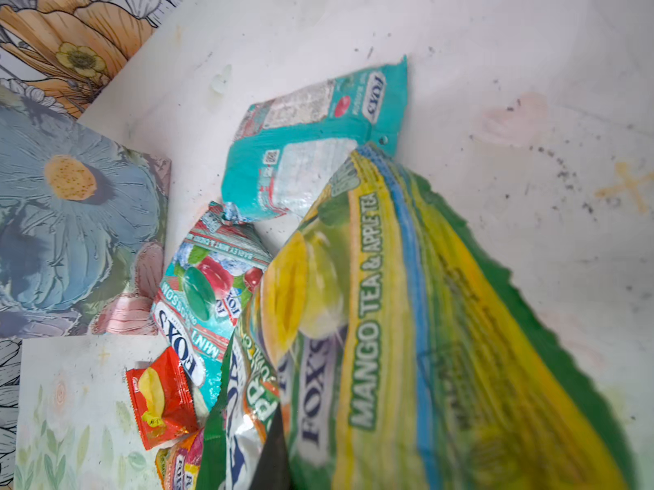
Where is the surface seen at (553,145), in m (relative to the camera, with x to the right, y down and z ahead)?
(0.128, -0.052, 0.170)

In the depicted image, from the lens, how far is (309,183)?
0.190m

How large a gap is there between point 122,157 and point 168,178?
6.2 cm

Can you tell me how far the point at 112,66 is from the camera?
44.4 centimetres

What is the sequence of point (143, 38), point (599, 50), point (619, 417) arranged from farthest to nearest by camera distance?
point (143, 38) → point (599, 50) → point (619, 417)

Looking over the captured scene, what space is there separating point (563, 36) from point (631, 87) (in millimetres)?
46

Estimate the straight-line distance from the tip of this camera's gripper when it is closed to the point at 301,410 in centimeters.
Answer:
3.1

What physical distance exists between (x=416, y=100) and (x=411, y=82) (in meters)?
0.015

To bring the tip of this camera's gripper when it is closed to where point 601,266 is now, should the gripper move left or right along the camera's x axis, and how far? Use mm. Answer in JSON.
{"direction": "right", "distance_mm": 147}

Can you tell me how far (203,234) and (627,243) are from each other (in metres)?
0.283

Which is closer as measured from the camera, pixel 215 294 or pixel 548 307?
pixel 548 307

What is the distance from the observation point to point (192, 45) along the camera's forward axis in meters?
0.348

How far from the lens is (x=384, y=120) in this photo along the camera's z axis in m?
0.196

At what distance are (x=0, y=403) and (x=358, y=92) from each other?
0.760 metres

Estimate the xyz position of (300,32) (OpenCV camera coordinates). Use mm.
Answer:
(-26, -189, 269)

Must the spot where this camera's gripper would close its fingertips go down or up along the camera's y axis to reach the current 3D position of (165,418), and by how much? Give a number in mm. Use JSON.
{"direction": "down", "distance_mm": 99}

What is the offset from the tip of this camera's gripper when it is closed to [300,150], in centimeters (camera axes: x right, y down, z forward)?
(-1.3, -11.7, 10.7)

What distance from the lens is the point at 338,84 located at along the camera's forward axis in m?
0.216

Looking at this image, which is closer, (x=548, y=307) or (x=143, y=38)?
(x=548, y=307)

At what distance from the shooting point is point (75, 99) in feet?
1.547

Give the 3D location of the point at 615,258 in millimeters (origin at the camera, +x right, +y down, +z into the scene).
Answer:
(145, 7, 151)

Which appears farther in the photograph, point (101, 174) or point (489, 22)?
point (101, 174)

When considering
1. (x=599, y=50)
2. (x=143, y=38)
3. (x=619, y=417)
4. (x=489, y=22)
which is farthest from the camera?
(x=143, y=38)

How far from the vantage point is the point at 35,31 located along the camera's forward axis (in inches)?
14.70

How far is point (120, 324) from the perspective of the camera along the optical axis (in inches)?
10.39

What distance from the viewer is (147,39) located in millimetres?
424

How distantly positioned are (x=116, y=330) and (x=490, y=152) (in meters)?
0.355
